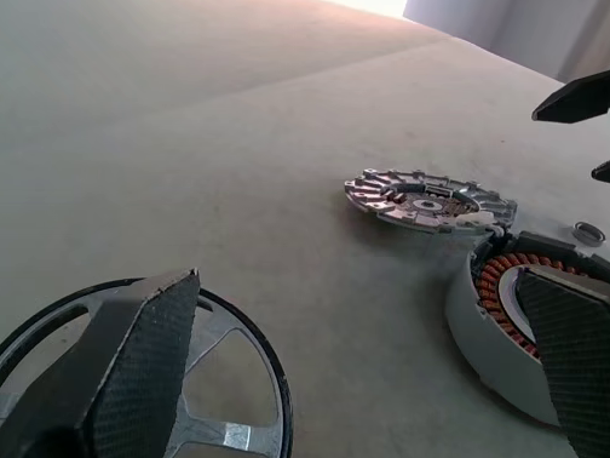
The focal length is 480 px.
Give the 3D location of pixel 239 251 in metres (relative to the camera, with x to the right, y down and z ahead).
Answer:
(-0.030, 0.010, 0.216)

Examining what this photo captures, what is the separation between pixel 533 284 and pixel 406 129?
273 mm

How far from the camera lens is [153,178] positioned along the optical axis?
9.66 inches

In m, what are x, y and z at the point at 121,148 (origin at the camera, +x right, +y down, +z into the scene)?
(-0.100, -0.044, 0.261)

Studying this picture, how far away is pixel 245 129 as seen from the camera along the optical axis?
30.4 cm

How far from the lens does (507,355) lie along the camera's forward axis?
6.60 inches

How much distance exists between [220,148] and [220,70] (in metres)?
0.12

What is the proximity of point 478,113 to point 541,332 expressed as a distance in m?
0.36

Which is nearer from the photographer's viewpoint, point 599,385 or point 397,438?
point 599,385

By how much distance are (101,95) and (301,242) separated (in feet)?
0.57

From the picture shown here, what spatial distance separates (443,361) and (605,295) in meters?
0.12

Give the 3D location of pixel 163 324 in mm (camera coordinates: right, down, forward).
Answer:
(-24, 16, 82)

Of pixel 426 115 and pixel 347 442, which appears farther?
pixel 426 115

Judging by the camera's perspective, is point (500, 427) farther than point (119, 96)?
No

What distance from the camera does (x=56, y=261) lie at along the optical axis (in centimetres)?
18.8

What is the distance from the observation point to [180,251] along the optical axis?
0.21 metres

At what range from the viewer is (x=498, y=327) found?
0.561 ft

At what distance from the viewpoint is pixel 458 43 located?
0.60 m

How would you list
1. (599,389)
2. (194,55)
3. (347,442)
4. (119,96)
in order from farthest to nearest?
(194,55) > (119,96) > (347,442) > (599,389)

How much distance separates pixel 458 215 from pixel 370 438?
0.14m

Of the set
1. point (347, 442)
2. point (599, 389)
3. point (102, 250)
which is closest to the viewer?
point (599, 389)

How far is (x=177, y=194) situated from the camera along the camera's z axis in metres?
0.24

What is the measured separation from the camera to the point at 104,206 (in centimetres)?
22.1
